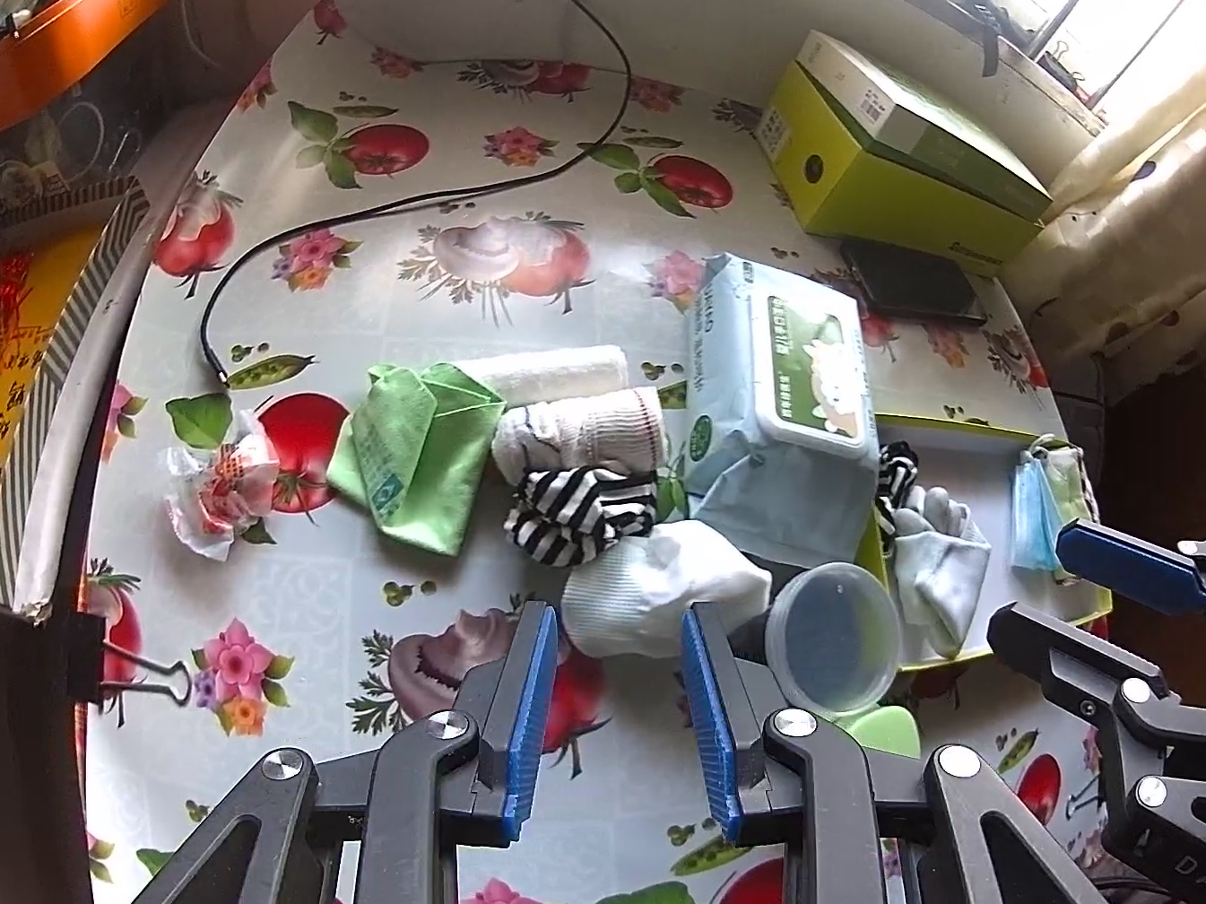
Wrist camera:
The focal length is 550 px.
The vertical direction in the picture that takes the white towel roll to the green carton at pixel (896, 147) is up.
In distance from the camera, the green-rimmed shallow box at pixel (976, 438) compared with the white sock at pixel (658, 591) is farther.
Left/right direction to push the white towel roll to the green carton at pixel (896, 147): right.
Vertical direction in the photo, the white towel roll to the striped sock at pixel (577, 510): down.
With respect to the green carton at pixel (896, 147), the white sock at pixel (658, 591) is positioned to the left in the frame.
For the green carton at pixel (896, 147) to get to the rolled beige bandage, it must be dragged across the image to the left.
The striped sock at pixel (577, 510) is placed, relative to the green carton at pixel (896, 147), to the left in this shot.
